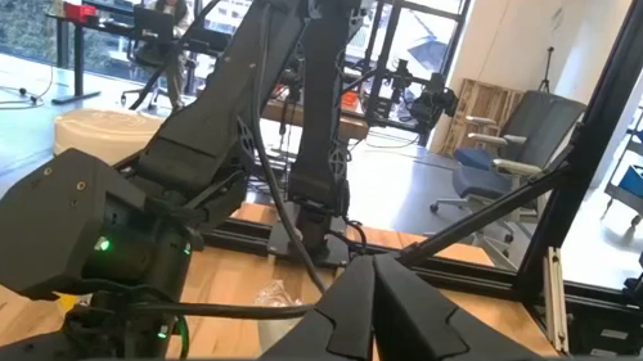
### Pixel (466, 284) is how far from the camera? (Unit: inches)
25.9 in

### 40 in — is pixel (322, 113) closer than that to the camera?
yep

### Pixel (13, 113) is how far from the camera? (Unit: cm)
342.7 cm

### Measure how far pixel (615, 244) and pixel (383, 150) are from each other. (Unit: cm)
232.6 cm

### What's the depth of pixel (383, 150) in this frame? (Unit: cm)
457.0 cm

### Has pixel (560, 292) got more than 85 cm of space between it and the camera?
nope

